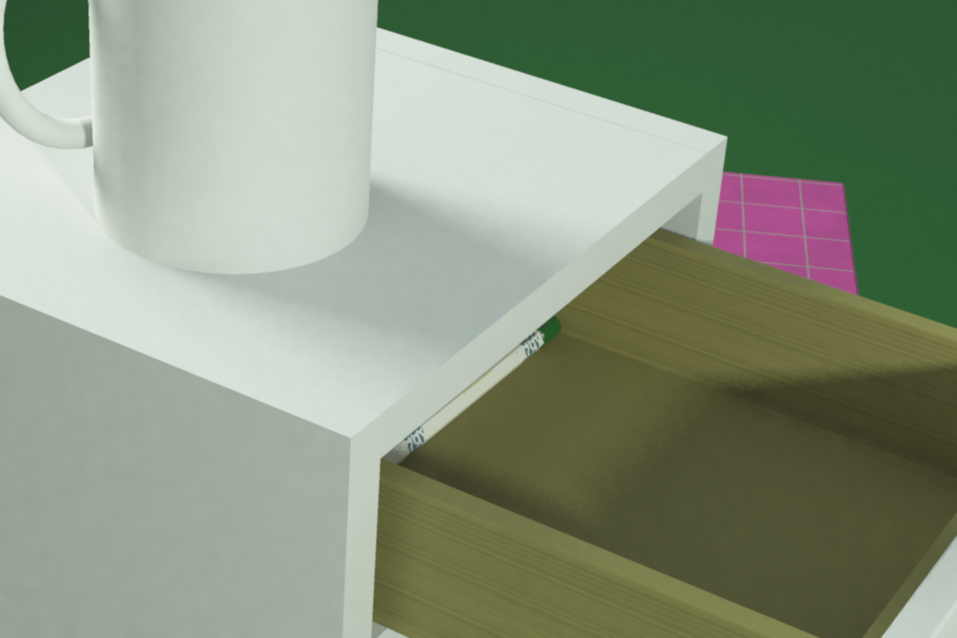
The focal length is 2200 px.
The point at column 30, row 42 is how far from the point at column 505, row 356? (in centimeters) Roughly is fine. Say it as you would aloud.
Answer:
three hundred seven centimetres
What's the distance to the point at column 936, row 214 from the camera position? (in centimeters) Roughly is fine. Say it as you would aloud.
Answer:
three hundred forty centimetres
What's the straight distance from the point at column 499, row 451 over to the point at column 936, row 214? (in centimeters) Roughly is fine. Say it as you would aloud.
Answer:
two hundred seventy-four centimetres
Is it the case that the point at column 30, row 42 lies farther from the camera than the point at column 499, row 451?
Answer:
yes
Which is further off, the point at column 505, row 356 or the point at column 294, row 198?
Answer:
the point at column 505, row 356
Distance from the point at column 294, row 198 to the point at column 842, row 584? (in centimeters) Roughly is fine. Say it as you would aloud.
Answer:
twenty-one centimetres
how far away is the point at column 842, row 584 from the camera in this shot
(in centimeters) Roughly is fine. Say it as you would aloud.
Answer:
seventy-one centimetres
